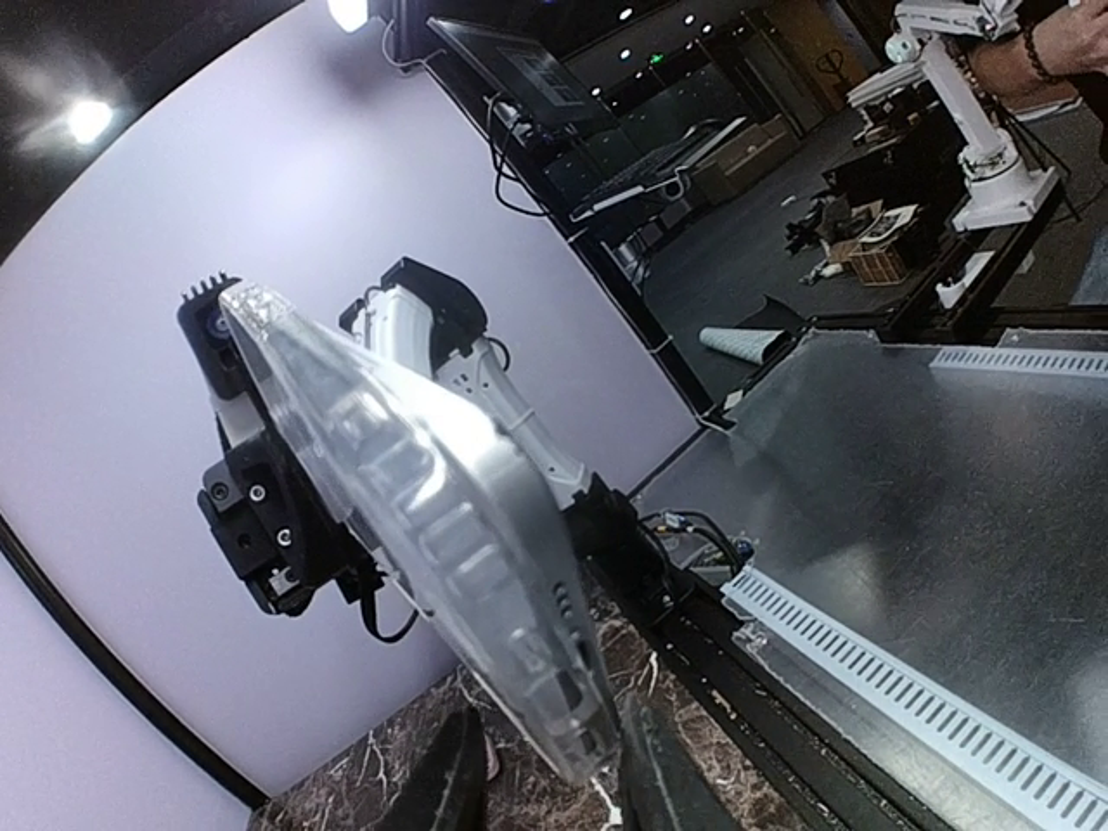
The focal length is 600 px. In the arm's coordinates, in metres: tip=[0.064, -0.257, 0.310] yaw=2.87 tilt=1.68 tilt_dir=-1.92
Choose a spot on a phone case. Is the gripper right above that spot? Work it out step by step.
Phone case: at (433, 502)
Where the gripper would land: below the image
Gap right in the image ≈ 0.020 m
Gap up in the image ≈ -0.015 m, ignoring height (the point only appears above the landing spot because of the viewpoint)
Image right, in the arm's axes = (cos(yaw), sin(yaw)) = (cos(2.87), sin(2.87)) = (-0.963, 0.268)
Image up, in the arm's axes = (-sin(yaw), cos(yaw)) = (-0.268, -0.963)
Move = gap right · image right + gap up · image up = 0.020 · (-0.963, 0.268) + (-0.015) · (-0.268, -0.963) = (-0.015, 0.020) m
Target = tip + move = (0.064, -0.257) + (-0.015, 0.020) = (0.049, -0.237) m
Length of the move = √((-0.015)² + 0.020²) = 0.025 m
Lined up (within 0.02 m)? 0.025 ≥ 0.02, so no
